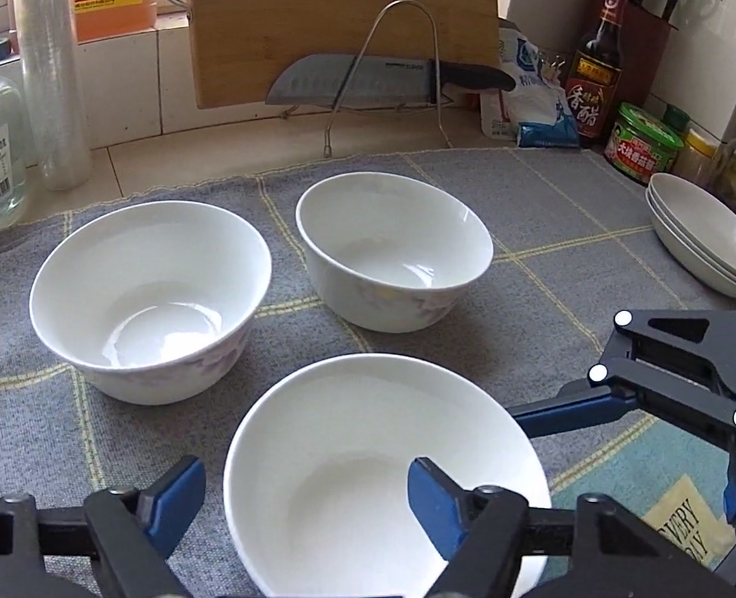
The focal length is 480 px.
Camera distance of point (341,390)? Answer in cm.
18.2 centimetres
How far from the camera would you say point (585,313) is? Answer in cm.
32.5 centimetres
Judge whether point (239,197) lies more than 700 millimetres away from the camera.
no
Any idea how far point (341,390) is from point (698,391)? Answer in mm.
135 millimetres
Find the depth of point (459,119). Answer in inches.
22.4 inches
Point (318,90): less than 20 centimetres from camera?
no
